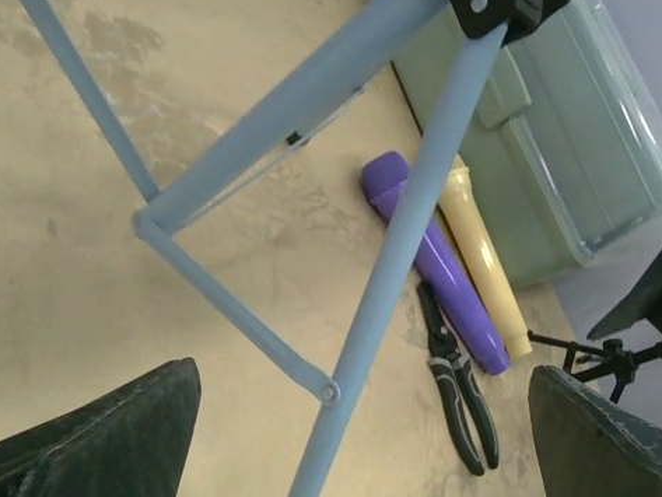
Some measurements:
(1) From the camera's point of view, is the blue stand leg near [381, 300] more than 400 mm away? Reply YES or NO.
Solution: NO
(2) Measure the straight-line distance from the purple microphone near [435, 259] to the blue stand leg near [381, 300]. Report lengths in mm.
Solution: about 330 mm
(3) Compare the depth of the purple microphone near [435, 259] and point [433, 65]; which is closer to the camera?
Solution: the purple microphone near [435, 259]
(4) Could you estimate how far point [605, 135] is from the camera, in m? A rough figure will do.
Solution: about 0.57 m
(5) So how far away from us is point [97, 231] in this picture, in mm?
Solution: about 353 mm
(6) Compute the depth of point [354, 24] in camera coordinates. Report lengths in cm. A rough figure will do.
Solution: about 23 cm
